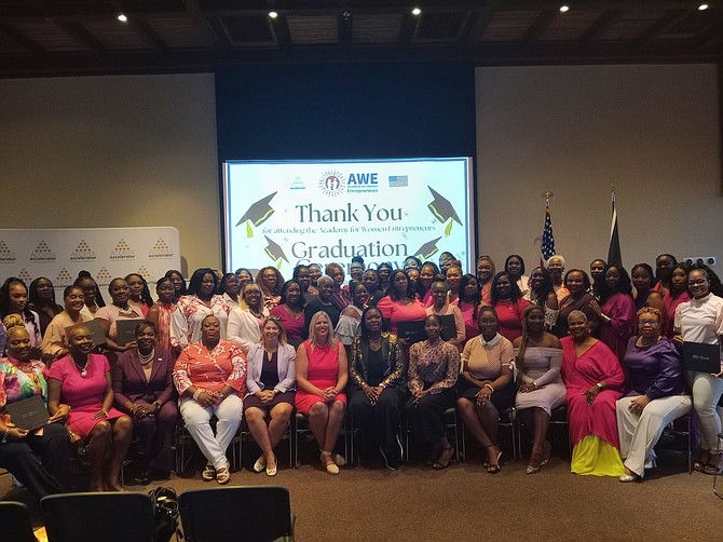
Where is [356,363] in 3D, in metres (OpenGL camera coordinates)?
(-0.04, -0.83, -5.37)

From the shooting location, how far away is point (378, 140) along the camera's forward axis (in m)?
8.53

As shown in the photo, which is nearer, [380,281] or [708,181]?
[380,281]

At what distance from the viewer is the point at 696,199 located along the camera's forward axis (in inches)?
351

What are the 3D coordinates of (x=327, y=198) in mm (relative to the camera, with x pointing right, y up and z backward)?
(-486, 1042, -8531)

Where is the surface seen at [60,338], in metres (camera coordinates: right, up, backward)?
(-2.66, -0.60, -5.27)

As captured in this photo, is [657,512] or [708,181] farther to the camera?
[708,181]

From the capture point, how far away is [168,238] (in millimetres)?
8133

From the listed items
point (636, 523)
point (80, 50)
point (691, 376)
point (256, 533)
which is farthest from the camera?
point (80, 50)

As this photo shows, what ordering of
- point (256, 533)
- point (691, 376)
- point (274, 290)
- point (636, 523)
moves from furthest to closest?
point (274, 290) → point (691, 376) → point (636, 523) → point (256, 533)

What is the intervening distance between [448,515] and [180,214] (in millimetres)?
6197

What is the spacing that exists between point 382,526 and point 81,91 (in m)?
7.71

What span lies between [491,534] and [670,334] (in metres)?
2.91

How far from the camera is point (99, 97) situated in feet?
28.6

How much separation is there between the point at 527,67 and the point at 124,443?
24.1 ft

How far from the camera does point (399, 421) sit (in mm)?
5125

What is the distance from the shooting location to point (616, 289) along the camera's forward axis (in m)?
5.76

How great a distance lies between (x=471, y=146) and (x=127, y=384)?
5.72 meters

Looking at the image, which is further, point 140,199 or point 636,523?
point 140,199

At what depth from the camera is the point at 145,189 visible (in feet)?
28.6

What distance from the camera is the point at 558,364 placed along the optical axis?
205 inches

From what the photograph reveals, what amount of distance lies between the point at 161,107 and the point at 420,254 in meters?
4.32

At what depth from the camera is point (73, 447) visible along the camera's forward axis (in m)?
4.53
